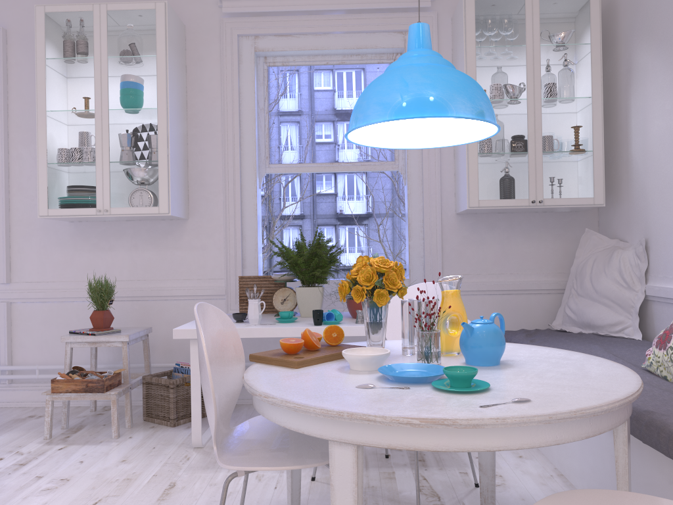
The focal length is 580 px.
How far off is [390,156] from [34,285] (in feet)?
8.49

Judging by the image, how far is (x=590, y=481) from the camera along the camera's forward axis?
7.35 feet

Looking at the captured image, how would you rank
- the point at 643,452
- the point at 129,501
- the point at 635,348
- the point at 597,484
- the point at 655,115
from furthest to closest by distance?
1. the point at 655,115
2. the point at 635,348
3. the point at 129,501
4. the point at 597,484
5. the point at 643,452

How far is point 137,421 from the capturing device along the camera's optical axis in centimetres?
348

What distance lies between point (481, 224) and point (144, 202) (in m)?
2.16

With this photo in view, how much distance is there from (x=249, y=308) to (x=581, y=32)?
2543 mm

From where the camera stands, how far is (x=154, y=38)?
140 inches

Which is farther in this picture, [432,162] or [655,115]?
[432,162]

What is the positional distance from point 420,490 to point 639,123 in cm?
238

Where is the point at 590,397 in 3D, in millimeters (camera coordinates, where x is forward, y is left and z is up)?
(1363, -594, -339)

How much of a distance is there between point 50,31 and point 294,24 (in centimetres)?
152

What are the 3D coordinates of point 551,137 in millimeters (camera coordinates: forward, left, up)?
(3489, -1289, 690)

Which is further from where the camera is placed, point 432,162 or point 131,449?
point 432,162

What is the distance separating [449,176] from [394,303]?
4.83 ft

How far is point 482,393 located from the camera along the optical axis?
1.42 meters

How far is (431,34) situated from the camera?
12.8ft

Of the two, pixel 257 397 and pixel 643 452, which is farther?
pixel 643 452

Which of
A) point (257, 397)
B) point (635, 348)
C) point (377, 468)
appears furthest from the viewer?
point (635, 348)

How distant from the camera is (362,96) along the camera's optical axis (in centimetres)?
207

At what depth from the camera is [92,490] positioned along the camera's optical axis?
96.7 inches

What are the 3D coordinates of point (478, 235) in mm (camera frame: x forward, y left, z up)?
(3889, -945, 116)

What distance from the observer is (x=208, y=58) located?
3.94m

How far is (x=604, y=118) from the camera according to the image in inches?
148
